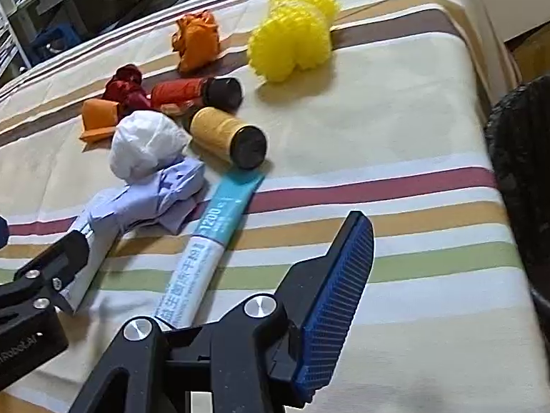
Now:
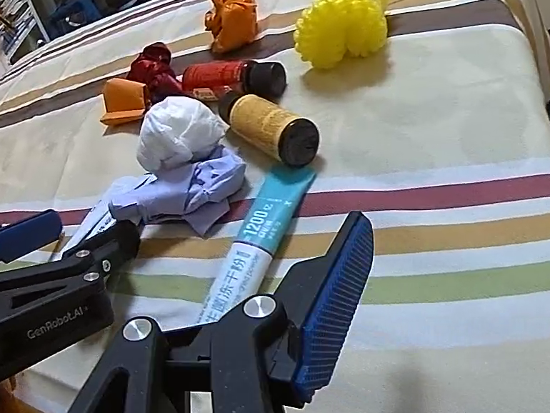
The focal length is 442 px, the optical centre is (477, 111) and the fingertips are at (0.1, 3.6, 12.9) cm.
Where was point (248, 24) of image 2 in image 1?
[211, 44]
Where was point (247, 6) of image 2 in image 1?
[208, 28]
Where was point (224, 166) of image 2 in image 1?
[187, 168]
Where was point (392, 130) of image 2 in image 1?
[333, 133]
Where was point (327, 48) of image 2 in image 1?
[277, 62]
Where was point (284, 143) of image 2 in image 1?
[235, 148]
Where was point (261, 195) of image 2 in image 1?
[216, 195]
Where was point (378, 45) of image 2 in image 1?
[323, 57]
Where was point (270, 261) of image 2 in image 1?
[223, 252]
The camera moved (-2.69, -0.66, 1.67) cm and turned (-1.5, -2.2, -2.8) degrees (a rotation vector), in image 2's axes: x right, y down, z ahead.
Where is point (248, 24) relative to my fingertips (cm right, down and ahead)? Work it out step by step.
Same point in image 1: (211, 44)
Lens distortion: too large to triangulate
Estimated depth ≈ 27.5 cm
Right of the camera ≈ -16.0 cm
Down from the camera ≈ -6.1 cm
Offset = (right, down, depth) - fingertips = (-16.0, -6.1, 27.5) - (0.1, 3.6, 12.9) = (-16.1, -9.7, 14.6) cm
If I closed now, would that point be between the fingertips? no
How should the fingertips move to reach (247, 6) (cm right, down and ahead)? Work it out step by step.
Same point in image 1: (208, 28)
Lens distortion: too large to triangulate
Estimated depth ≈ 26.8 cm
Right of the camera ≈ -15.8 cm
Down from the camera ≈ -7.2 cm
Offset = (right, down, depth) - fingertips = (-15.8, -7.2, 26.8) - (0.1, 3.6, 12.9) = (-15.9, -10.8, 13.9) cm
If I closed now, would that point be between the fingertips? no
